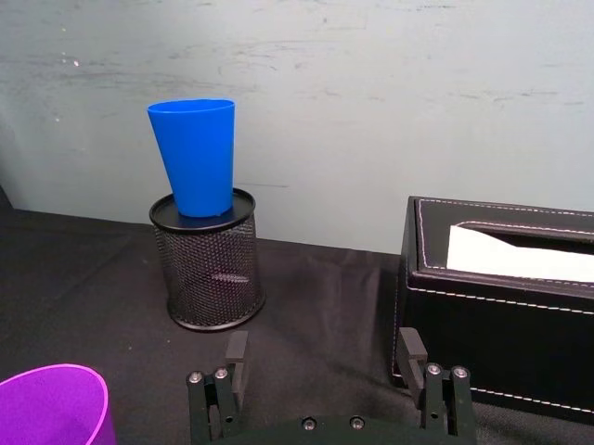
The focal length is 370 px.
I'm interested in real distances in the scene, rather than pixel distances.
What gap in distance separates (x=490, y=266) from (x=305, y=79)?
1.703 feet

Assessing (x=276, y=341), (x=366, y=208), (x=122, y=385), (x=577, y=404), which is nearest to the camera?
(x=577, y=404)

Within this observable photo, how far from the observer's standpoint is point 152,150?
77.9 centimetres

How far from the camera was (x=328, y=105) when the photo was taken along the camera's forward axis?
655mm

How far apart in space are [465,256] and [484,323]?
41 mm

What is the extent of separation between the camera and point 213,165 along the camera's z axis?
263 millimetres

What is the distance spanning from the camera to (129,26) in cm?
67.1

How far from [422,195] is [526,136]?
0.629ft

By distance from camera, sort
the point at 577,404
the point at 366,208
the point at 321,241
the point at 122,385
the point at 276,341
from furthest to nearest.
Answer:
1. the point at 321,241
2. the point at 366,208
3. the point at 276,341
4. the point at 122,385
5. the point at 577,404

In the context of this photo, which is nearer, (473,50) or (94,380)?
(94,380)

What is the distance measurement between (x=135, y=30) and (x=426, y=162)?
1.936ft

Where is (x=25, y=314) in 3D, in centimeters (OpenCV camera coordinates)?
(-24.2, 8.2, 32.4)

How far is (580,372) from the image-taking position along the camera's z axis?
8.27 inches

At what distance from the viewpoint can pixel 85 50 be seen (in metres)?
0.711

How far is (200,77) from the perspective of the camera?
68.4 cm

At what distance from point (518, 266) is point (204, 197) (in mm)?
215

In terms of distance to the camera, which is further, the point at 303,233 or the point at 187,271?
the point at 303,233

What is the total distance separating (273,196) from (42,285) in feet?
1.527

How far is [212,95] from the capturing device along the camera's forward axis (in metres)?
0.695

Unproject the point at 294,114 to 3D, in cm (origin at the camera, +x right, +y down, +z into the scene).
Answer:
(-0.3, -20.1, 67.6)

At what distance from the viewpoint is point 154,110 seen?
24.7cm

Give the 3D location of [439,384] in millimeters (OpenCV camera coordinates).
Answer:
(52, 58, 131)

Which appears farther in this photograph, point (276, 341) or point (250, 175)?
point (250, 175)
